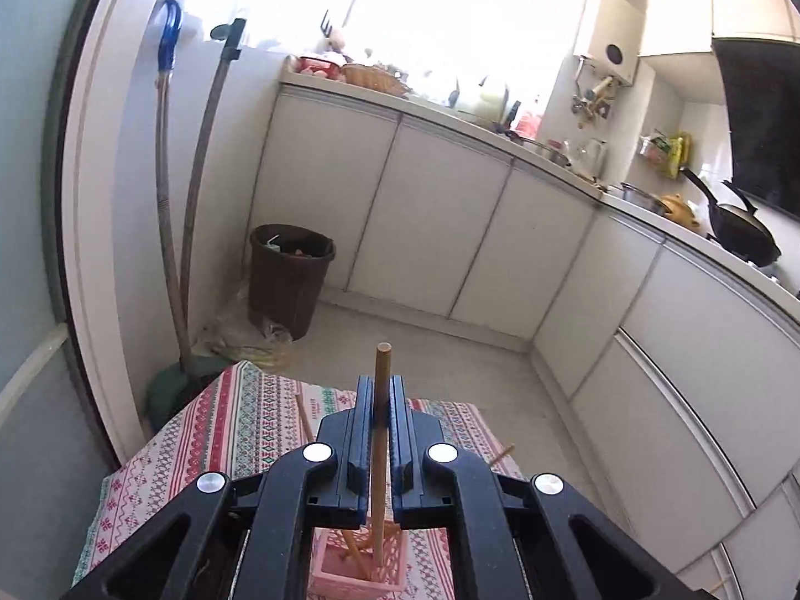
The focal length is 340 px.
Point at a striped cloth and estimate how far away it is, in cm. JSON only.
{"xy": [242, 422], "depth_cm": 42.3}
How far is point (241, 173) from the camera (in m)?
0.882
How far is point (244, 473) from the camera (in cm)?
35.4
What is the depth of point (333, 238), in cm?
114.2
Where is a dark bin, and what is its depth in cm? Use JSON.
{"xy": [286, 280], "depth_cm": 90.0}
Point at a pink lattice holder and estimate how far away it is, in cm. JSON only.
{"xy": [331, 584], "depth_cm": 21.5}
